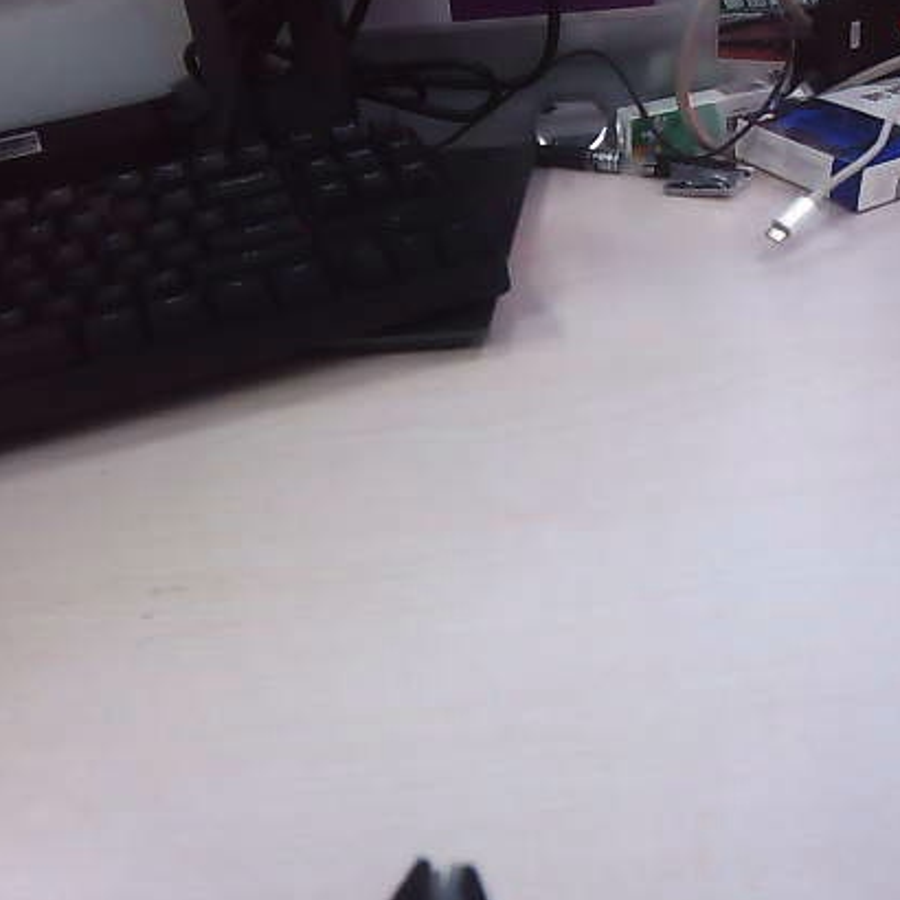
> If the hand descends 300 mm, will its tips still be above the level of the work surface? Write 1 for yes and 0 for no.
0
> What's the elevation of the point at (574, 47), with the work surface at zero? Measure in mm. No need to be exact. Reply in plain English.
It's 59 mm up.
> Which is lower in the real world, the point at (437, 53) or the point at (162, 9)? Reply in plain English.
The point at (437, 53) is lower.
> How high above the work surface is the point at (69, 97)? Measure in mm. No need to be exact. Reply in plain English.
Its height is 55 mm.
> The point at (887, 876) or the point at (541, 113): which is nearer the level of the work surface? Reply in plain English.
It's the point at (887, 876).
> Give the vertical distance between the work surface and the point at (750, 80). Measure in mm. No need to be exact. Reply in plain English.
It's 27 mm up.
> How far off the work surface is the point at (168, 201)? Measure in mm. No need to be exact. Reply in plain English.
It's 54 mm up.
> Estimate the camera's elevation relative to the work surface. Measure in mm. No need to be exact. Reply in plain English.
It's 209 mm up.
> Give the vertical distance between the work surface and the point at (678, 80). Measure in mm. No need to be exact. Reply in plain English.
It's 41 mm up.
